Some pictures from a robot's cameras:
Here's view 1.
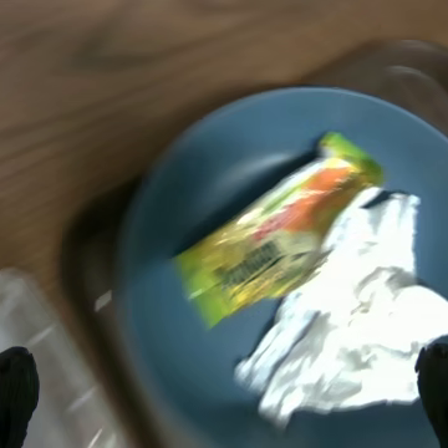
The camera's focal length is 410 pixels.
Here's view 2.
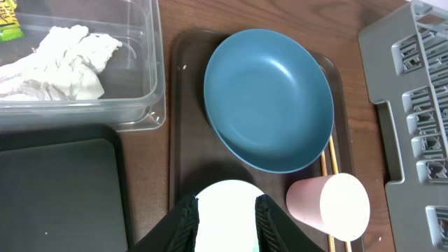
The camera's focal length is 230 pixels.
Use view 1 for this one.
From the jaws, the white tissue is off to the right as seen in the photo.
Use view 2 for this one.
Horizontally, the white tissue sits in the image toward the left.
